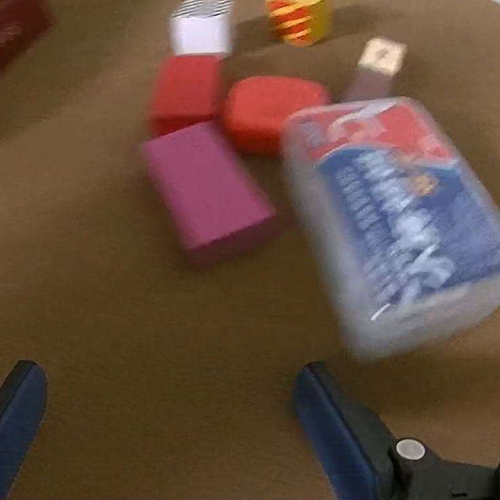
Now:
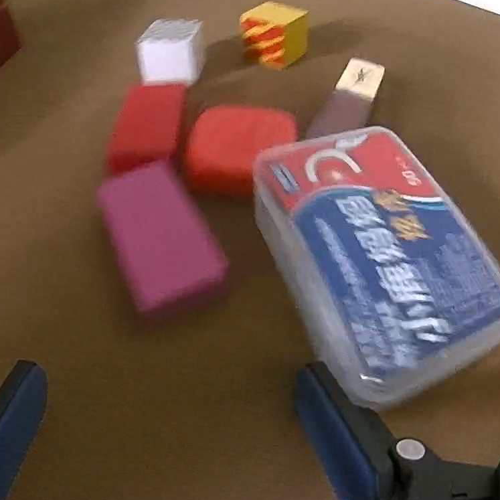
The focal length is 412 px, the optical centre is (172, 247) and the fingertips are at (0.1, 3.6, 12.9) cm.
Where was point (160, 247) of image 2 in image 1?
[207, 194]
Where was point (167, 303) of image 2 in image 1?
[216, 240]
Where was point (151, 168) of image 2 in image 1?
[194, 128]
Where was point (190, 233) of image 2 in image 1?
[235, 183]
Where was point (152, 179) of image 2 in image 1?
[196, 137]
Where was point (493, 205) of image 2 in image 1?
out of view
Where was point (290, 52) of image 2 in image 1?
[315, 31]
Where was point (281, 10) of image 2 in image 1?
out of view
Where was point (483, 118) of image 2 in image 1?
[495, 99]
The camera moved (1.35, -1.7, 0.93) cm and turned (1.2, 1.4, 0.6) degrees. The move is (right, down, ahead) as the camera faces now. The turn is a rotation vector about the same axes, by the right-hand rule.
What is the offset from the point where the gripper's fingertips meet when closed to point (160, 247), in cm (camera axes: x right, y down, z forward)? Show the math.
Same point in image 1: (207, 194)
Lens distortion: small
Without the rotation = (207, 194) rotated by (-1.2, -1.4, -0.6) degrees = (196, 203)
Shift in y = 203 - 247 = -44 px
Pixels from centre = 203 - 247 = -44 px
Depth = (focal length × move down - pixels from centre × move ahead) / shift = (412 × (-1.7) - (-44) × 0.93) / (-44) = (-700.4 - (-40.92)) / (-44) = -659.48 / (-44) = 15.0 cm
Right of the camera = (x - centre x) × depth / focal length = (160 - 172) × 15.0 / 412 = -0.4 cm
Down from the camera = (y - centre y) × depth / focal length = (247 - 247) × 15.0 / 412 = 0.0 cm
From the fingertips = (right, down, depth) - fingertips = (-0.4, 0.0, 15.0) - (0.1, 3.6, 12.9) = (-0.5, -3.6, 2.1) cm
Between the fingers? no
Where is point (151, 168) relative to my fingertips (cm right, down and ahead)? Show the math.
Same point in image 1: (194, 128)
Lens distortion: small
Without the rotation = (194, 128) rotated by (-1.2, -1.4, -0.6) degrees = (183, 137)
Shift in x = 183 - 151 = 32 px
Pixels from centre = 183 - 172 = 11 px
Depth = (focal length × move right - pixels from centre × move ahead) / shift = (412 × 1.35 - 11 × 0.93) / 32 = (556.2 - 10.23) / 32 = 545.97 / 32 = 17.1 cm
Right of the camera = (x - centre x) × depth / focal length = (151 - 172) × 17.1 / 412 = -0.9 cm
Down from the camera = (y - centre y) × depth / focal length = (168 - 247) × 17.1 / 412 = -3.3 cm
From the fingertips = (right, down, depth) - fingertips = (-0.9, -3.3, 17.1) - (0.1, 3.6, 12.9) = (-1.0, -6.9, 4.2) cm
Between the fingers? no
